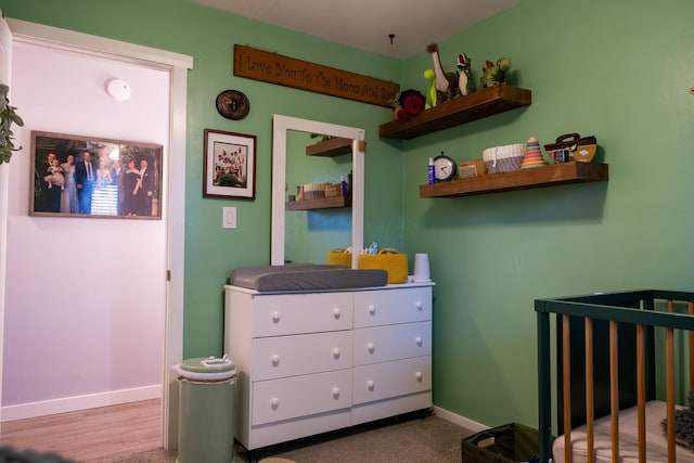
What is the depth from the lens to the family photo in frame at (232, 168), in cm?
266.6
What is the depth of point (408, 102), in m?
3.018
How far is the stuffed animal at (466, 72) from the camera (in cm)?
264.8
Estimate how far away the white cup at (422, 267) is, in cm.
295.5
